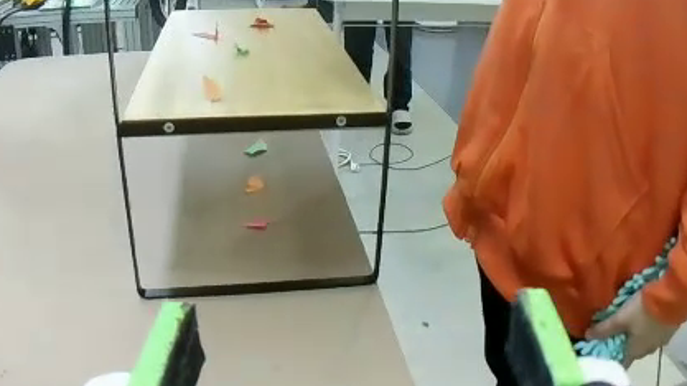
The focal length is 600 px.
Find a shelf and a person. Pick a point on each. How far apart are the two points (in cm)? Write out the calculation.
Shelf: pixel (264, 84), depth: about 48.5 cm
Person: pixel (682, 18), depth: about 44.6 cm
Offset in the image plane: about 36.7 cm
Depth offset = 48.5 - 44.6 = 3.9 cm
Distance = sqrt(offset in the image plane^2 + depth offset^2) = sqrt(36.7^2 + 3.9^2) = 36.9 cm
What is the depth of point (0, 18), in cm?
242.1
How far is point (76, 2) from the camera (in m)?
2.438
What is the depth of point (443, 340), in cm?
153.0
